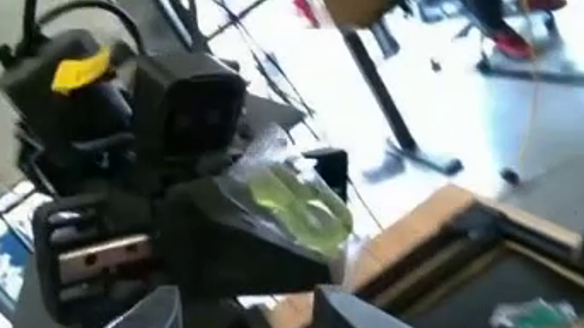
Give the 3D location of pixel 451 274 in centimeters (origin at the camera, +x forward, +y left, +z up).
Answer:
(71.1, -19.2, -13.7)

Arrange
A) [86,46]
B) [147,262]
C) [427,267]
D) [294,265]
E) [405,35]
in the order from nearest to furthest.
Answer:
[294,265] → [147,262] → [86,46] → [427,267] → [405,35]

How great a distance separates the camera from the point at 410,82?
12.148 ft

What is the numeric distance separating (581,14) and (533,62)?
43.1 cm

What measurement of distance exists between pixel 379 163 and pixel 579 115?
0.89m

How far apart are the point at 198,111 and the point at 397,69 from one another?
3.61 m

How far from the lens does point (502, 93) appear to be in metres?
3.04

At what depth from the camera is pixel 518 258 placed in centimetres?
68.2

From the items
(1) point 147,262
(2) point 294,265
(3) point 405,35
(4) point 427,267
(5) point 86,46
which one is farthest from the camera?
(3) point 405,35

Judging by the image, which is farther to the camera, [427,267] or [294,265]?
[427,267]

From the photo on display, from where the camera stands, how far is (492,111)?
2922mm

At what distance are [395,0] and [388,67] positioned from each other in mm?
1417

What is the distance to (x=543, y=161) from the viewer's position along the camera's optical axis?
94.29 inches

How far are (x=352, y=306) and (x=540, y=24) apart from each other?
3.62 meters

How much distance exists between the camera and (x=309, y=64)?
3.71 metres

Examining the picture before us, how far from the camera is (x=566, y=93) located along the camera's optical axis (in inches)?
107.77

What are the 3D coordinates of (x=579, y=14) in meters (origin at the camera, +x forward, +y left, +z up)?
(3.315, -1.506, 0.783)

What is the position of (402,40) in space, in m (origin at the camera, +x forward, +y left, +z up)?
(3.739, -0.669, 0.769)

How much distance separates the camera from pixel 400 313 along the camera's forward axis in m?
0.70

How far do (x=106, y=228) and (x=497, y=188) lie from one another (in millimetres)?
2313

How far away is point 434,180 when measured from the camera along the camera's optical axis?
261.7 cm

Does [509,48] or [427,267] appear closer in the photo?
[427,267]

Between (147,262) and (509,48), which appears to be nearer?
(147,262)
